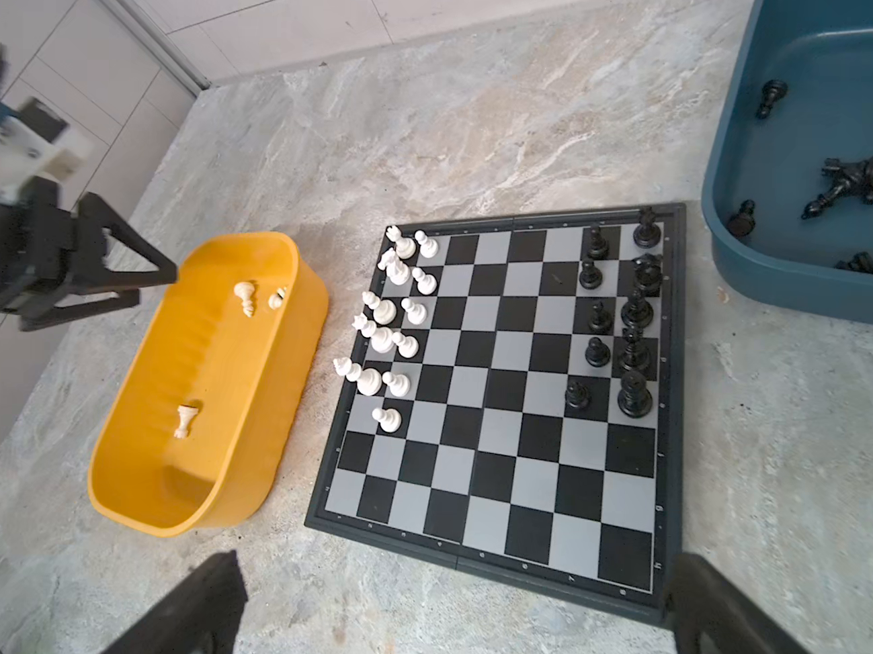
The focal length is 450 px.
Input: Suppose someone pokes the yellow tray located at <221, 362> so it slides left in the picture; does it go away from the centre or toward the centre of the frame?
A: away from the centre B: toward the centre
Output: A
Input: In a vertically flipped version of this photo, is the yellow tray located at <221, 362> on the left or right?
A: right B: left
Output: B
